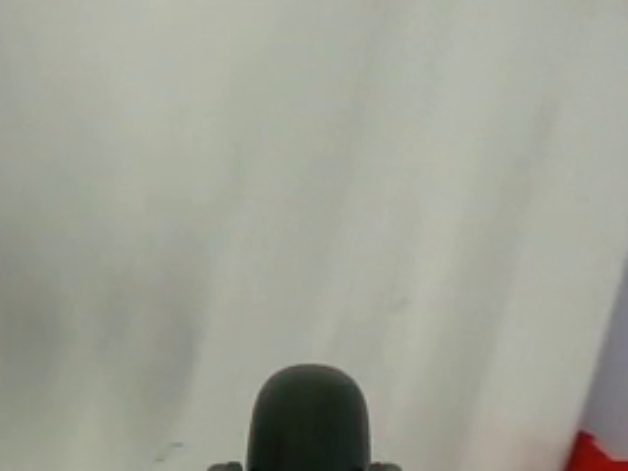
Query: Who's farther from the camera here, the surface at <48, 239> or the surface at <472, 441>? Reply in plain English.
Result: the surface at <472, 441>
Query: Tell me which of the surface at <329, 110> and the surface at <8, 172> is more distant from the lens. Reply in plain English.
Result: The surface at <329, 110> is further away.
Query: Measure the surface at <472, 441> to the surface at <227, 253>, straight line. In inches, please. Reply in plain English.
Result: It comes to 9.9 in.
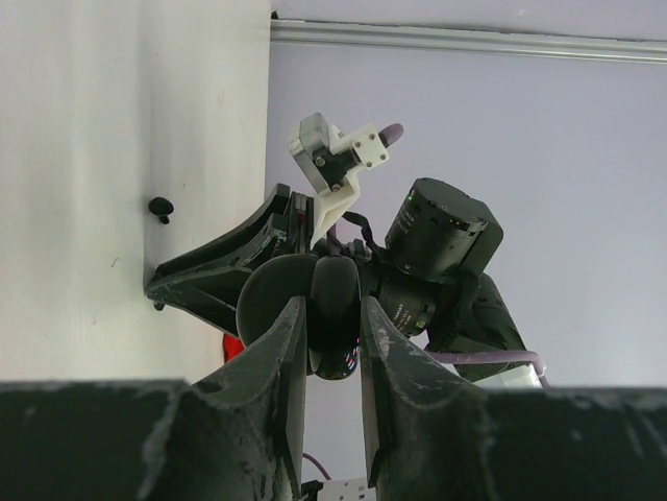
Query: Who's farther from the camera here, the surface at <523, 438> or the surface at <26, 212>? Reply in plain English.
Result: the surface at <26, 212>
Query: Tell me which of the surface at <430, 333> and the surface at <253, 357> is more distant from the lens. Reply in plain English.
Result: The surface at <430, 333> is further away.
Query: Measure the surface at <430, 333> to the surface at <501, 147>, straight line. In inches, please. Reply in plain English.
Result: It comes to 23.6 in.
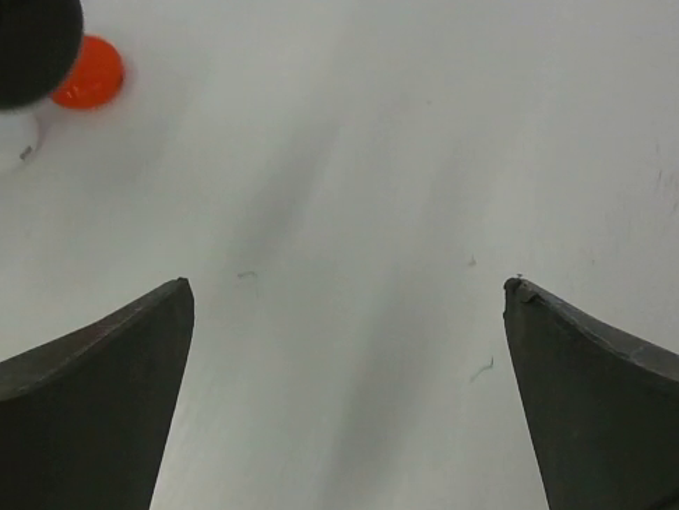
Query: Who's farther from the camera here, the surface at <376, 495> or the surface at <298, 165>? Reply in plain English.
Result: the surface at <298, 165>
Query: Tell me which of the surface at <377, 215> and the surface at <530, 324> is more distant from the lens. Reply in plain English.
Result: The surface at <377, 215> is further away.
Query: Measure the surface at <376, 495> to the surface at <207, 275>, straight line. In inches, please. Reply in plain English.
Result: It comes to 5.6 in.
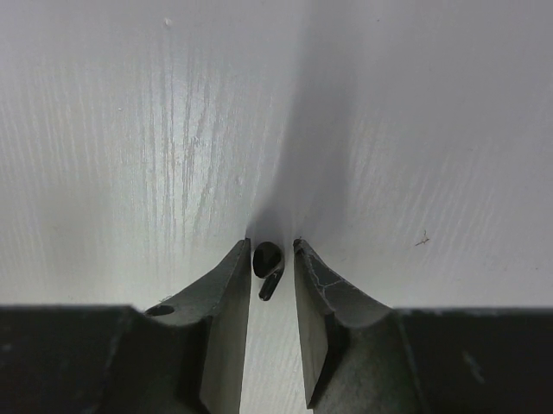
Query: Who's farther from the camera here, the surface at <477, 228> or the surface at <344, 55>? Reply in plain English.
Result: the surface at <477, 228>
Query: Tell me which of the surface at <79, 28> and the surface at <3, 185> is more distant from the lens. Reply in plain English.
Result: The surface at <3, 185> is further away.
Query: Measure the surface at <235, 380> to the surface at <344, 55>, straight line. In inches, please. Reply in plain English.
Result: It comes to 4.4 in.
